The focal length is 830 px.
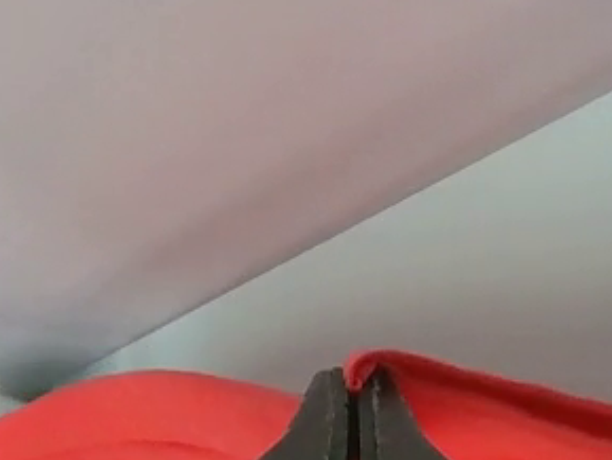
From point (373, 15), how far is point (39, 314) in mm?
372

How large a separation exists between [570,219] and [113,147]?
0.197 metres

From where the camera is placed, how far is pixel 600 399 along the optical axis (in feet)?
0.940

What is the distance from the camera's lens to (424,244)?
394 millimetres

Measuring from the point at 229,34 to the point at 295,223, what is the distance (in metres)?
0.155

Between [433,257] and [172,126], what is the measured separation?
13.1cm

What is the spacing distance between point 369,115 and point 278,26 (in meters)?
0.065

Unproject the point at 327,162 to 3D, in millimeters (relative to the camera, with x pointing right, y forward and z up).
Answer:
(10, 382, 30)

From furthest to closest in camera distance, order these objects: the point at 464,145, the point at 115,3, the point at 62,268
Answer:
the point at 62,268, the point at 464,145, the point at 115,3

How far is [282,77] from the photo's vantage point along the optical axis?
0.325 metres

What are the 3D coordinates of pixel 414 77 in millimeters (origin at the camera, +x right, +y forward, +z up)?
(42, 323, 58)

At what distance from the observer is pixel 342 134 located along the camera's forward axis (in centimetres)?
36.1

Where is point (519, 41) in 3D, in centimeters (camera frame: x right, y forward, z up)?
(7.7, 30.2, 6.7)

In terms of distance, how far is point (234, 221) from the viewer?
1.441 feet

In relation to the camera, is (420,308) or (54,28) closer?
(54,28)

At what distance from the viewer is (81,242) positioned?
1.514ft

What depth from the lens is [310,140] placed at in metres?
0.367

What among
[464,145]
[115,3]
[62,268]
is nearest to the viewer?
[115,3]

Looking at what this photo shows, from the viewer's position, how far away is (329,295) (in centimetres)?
45.2

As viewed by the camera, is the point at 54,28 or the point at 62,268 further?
the point at 62,268

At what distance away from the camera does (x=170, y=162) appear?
0.383m

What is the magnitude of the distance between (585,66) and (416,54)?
0.065 metres
